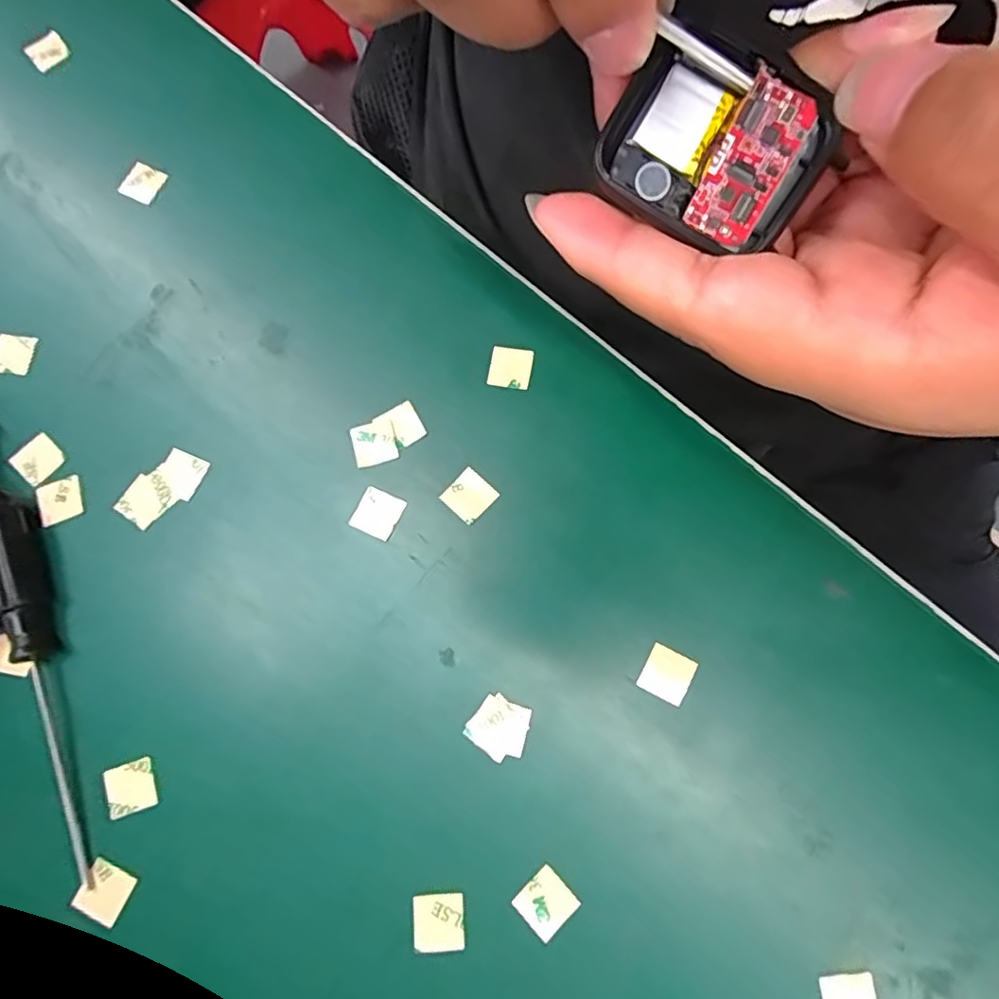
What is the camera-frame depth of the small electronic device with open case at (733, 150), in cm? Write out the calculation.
Opposite edges: (624, 90), (812, 190)
Physical size across the view: about 4.5 cm
Size in the image = sqrt((812 - 624)^2 + (190 - 90)^2) = 213 px
Focal length: about 590 px
Depth = focal length * physical size / size in the image = 590 * 4.5 / 213 = 12.5 cm
